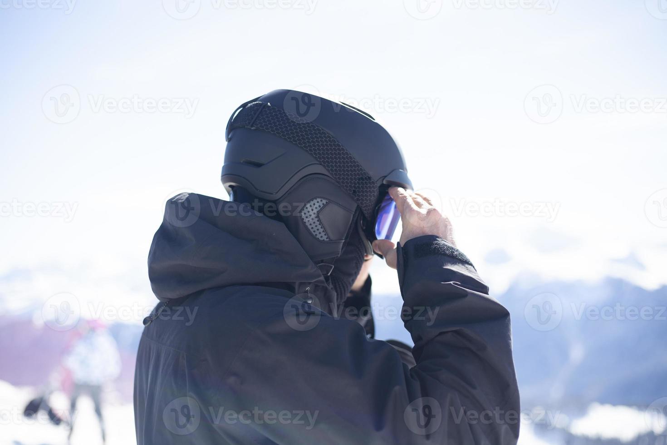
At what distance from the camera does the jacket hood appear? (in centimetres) around 75.9 cm
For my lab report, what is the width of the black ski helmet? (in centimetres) around 19.8 cm
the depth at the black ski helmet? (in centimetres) around 93.5 cm
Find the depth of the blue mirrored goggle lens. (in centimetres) around 101.8 cm
